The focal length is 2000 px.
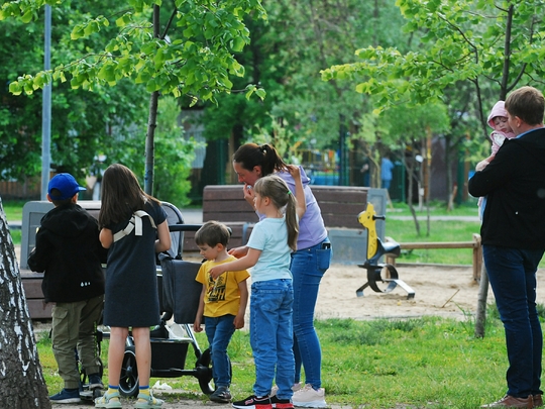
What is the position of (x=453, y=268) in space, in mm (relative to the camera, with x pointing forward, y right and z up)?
(31921, 2888, -1014)

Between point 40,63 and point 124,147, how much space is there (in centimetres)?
397

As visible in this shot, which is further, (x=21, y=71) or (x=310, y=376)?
(x=21, y=71)

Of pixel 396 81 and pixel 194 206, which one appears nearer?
pixel 396 81

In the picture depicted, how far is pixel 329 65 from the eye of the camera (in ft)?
199

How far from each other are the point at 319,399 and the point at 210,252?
1088mm

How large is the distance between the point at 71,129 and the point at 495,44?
29.9 meters

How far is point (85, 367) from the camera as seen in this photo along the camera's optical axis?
1260 centimetres

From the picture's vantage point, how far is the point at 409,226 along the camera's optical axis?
170 ft

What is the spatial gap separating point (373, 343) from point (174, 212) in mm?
3067

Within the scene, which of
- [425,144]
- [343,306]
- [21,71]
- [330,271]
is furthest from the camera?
[425,144]

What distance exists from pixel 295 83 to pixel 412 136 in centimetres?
2390

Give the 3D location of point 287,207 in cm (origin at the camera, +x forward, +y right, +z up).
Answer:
(1109, 8, -2)

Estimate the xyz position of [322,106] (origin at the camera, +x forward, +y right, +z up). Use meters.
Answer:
(61.61, 1.54, 3.01)

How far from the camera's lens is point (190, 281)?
12.3m

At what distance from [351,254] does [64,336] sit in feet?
70.1

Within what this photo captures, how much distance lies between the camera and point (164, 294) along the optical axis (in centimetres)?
1256

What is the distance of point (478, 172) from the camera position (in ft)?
37.3

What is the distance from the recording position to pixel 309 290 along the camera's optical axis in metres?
11.8

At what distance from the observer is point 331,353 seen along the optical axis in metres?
16.4

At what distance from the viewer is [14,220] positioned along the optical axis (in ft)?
175

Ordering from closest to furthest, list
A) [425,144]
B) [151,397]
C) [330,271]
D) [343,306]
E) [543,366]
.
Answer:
[151,397], [543,366], [343,306], [330,271], [425,144]

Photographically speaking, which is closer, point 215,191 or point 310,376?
point 310,376
